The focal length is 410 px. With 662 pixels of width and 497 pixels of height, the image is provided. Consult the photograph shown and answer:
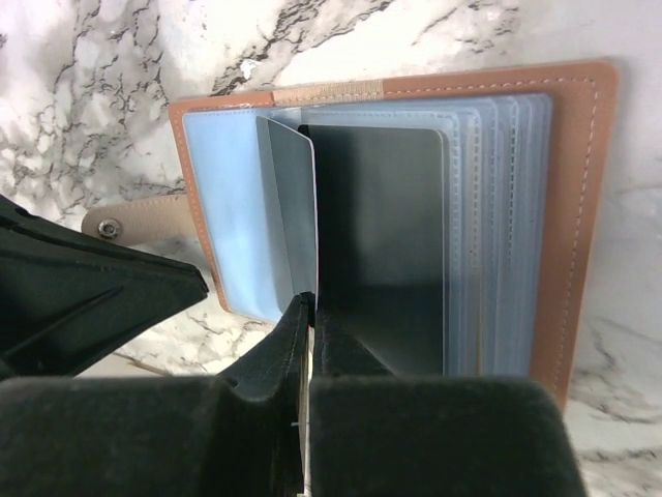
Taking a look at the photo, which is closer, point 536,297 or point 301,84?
point 536,297

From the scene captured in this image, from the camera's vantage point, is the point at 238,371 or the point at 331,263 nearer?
the point at 238,371

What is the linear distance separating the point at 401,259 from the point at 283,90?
7.3cm

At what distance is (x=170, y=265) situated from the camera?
0.626ft

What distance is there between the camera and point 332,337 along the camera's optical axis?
0.101 meters

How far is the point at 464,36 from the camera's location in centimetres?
10.4

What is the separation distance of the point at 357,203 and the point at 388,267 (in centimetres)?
2.2

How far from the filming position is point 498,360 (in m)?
0.121

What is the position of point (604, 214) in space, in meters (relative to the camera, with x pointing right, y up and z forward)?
(0.069, 0.009, 0.103)

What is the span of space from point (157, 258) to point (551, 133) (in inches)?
6.64

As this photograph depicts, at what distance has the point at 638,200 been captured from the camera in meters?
0.098

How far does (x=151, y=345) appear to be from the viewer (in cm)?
29.3

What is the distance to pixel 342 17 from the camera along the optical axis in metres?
0.119

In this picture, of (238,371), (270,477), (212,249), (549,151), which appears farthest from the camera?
(212,249)

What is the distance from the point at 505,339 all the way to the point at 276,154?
0.308 ft

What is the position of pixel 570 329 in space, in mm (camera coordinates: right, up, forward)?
(68, -23, 116)

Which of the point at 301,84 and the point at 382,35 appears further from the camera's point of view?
the point at 301,84

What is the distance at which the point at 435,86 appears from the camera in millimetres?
111

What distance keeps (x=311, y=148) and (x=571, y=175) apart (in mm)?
71

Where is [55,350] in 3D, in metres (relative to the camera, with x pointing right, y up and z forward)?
(-0.122, -0.043, 0.176)

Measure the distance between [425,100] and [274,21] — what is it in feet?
0.200

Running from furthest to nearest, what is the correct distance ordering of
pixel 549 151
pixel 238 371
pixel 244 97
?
pixel 244 97, pixel 549 151, pixel 238 371

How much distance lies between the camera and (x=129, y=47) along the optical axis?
6.96 inches
